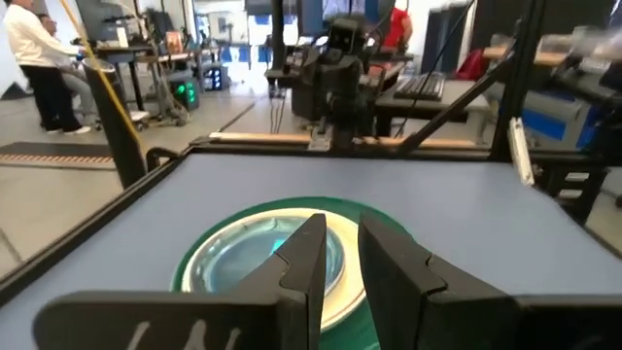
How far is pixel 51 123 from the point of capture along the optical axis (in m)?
3.76

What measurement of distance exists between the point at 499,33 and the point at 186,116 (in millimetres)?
3947

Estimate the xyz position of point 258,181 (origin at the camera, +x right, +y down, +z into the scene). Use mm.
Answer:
(-110, 6, 625)

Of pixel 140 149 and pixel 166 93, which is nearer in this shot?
pixel 140 149

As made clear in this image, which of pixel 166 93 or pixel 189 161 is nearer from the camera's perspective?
pixel 189 161

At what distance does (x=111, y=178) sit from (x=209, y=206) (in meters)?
2.74

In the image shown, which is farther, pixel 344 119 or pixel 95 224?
pixel 344 119

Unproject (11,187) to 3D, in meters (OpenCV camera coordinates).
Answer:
(-2.523, 0.073, 2.599)

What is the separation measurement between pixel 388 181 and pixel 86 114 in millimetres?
4677

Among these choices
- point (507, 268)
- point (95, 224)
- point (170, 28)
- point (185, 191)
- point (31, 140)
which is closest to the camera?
point (507, 268)

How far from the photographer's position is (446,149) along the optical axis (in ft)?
2.49

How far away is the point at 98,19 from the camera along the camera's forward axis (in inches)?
152.45

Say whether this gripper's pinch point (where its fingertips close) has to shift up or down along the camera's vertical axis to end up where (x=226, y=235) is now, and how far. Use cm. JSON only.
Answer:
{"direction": "down", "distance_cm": 5.0}

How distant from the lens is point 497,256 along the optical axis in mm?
413

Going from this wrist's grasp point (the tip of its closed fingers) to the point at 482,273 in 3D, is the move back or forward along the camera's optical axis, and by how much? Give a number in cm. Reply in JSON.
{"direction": "forward", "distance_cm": 27.5}

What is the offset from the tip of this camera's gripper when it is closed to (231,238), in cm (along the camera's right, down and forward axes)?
(-10.8, 5.3, 26.8)

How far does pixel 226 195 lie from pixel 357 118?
346mm

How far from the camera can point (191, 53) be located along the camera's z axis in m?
4.53

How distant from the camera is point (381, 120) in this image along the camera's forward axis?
103.7 centimetres

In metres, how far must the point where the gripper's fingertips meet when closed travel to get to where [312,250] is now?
0.03

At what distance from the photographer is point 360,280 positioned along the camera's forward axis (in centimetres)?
29.9

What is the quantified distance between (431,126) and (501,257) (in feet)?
1.26

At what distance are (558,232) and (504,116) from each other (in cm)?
31.7

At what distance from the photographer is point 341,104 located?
695mm

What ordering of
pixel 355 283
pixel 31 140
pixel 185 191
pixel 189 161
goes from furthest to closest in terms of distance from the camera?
pixel 31 140
pixel 189 161
pixel 185 191
pixel 355 283

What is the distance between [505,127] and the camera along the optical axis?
0.69 meters

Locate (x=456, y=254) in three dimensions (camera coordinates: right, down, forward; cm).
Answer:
(19.0, 10.1, 41.8)
